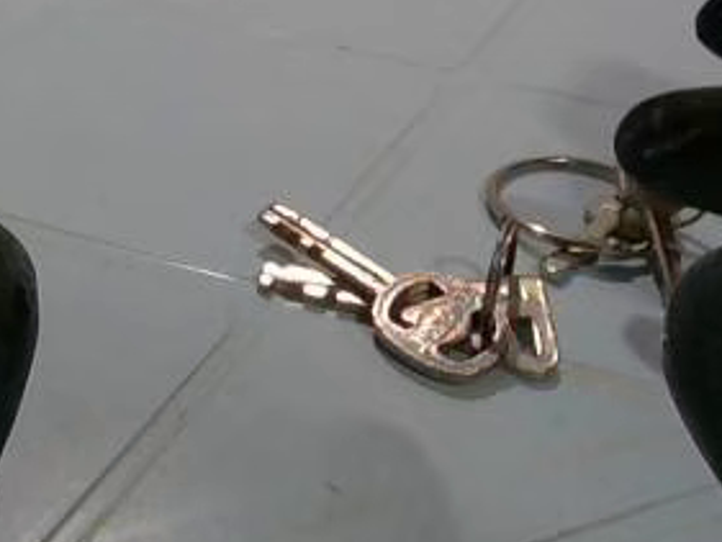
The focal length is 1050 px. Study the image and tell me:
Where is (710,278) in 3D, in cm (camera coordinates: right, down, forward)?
(3.2, 0.0, 9.8)

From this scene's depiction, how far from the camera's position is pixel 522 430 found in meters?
0.179

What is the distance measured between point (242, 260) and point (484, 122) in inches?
3.46

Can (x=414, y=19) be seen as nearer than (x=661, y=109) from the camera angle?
No

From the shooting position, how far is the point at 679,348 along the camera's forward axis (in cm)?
10.3

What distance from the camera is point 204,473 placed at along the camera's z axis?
163 millimetres

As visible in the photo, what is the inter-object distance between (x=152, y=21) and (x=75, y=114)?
6.1cm

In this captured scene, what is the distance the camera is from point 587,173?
25.0cm

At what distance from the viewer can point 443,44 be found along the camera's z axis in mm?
306

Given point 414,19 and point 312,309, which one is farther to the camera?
point 414,19

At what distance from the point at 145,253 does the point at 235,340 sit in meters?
0.031

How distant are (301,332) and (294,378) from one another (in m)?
0.013

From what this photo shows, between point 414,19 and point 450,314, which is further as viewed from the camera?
point 414,19

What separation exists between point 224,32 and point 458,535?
0.182 m

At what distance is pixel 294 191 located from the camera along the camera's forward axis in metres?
0.231

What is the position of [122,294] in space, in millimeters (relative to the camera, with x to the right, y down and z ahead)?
(-45, 4, 196)

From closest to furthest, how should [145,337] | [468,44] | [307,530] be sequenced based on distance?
1. [307,530]
2. [145,337]
3. [468,44]

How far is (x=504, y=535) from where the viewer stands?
0.529 feet

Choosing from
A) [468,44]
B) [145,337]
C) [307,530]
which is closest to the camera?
[307,530]

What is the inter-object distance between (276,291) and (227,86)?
8.7 centimetres

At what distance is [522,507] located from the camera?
0.544 feet

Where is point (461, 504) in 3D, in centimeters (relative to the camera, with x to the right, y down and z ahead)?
(1.5, 3.5, 16.5)

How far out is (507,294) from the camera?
0.662ft
